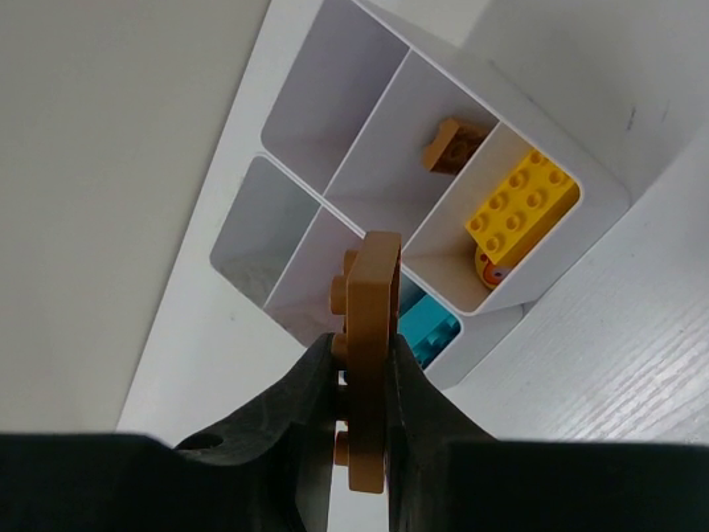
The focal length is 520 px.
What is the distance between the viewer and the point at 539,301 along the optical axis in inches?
12.77

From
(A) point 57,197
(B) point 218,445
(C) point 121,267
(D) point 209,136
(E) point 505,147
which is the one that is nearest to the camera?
(B) point 218,445

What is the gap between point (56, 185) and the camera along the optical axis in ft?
1.747

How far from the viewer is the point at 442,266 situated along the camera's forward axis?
0.302 m

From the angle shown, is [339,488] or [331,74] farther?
[339,488]

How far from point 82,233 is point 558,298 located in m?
0.511

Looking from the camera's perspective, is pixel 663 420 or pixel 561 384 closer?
pixel 663 420

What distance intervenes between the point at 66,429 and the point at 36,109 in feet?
1.857

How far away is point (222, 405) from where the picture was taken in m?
0.628

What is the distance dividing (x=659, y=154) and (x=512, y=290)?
0.107 metres

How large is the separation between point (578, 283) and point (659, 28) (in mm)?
144

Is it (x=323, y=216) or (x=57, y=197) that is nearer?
(x=323, y=216)

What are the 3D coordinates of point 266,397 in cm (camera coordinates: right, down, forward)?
(-1.6, 2.5, 9.7)

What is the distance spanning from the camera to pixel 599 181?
0.255m

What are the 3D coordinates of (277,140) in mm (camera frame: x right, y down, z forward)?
(-45, -73, 308)

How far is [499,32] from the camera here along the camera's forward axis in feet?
1.101

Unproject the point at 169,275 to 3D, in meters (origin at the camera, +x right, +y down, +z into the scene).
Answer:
(-0.249, 0.014, 0.715)

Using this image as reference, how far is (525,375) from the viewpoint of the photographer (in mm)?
333

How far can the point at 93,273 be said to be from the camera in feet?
2.096

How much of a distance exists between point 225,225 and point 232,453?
11.16 inches

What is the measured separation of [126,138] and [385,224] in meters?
0.354

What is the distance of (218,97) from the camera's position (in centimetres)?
56.4

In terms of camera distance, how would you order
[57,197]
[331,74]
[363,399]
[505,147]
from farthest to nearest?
[57,197] → [331,74] → [505,147] → [363,399]
